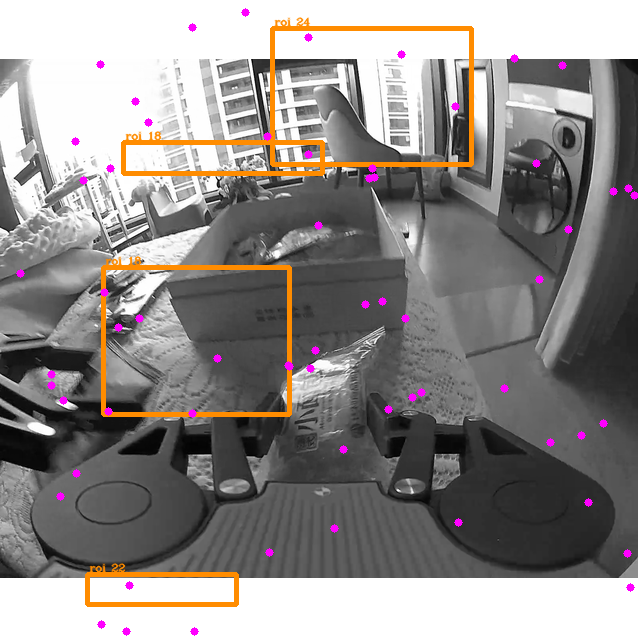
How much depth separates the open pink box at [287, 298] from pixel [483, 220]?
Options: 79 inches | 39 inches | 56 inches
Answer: 56 inches
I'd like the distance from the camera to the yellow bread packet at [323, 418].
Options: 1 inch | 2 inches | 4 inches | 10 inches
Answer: 4 inches
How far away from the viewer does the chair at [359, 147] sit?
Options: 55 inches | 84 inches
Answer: 55 inches
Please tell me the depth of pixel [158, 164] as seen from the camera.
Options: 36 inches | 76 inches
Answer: 76 inches
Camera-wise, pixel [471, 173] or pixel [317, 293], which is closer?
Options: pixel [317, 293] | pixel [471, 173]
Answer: pixel [317, 293]
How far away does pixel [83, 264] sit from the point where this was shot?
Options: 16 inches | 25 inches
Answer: 16 inches
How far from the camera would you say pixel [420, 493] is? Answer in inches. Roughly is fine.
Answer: 2 inches
